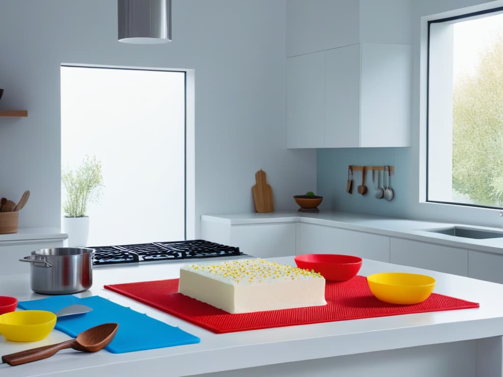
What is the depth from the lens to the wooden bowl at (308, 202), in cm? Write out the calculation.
Opposite edges: (293, 198), (322, 199)
Real size across the view ~ 25.3 cm
Size in pixels = sqrt((322 - 293)**2 + (199 - 198)**2) = 29 px
Focal length ~ 620 px
Depth = focal length * real size / size in pixels = 620 * 25.3 / 29 = 540.9 cm
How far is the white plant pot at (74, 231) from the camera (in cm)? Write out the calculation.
Opposite edges: (76, 217), (76, 247)
Real size across the view ~ 22.5 cm
Size in pixels = 247 - 217 = 30 px
Depth = focal length * real size / size in pixels = 620 * 22.5 / 30 = 465.0 cm
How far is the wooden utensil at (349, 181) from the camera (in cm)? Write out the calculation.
Opposite edges: (351, 166), (349, 193)
Real size across the view ~ 24.3 cm
Size in pixels = sqrt((351 - 349)**2 + (193 - 166)**2) = 27 px
Depth = focal length * real size / size in pixels = 620 * 24.3 / 27 = 558.0 cm
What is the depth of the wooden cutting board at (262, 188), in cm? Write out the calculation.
Opposite edges: (259, 169), (265, 213)
Real size across the view ~ 38.7 cm
Size in pixels = sqrt((265 - 259)**2 + (213 - 169)**2) = 44 px
Depth = focal length * real size / size in pixels = 620 * 38.7 / 44 = 545.3 cm
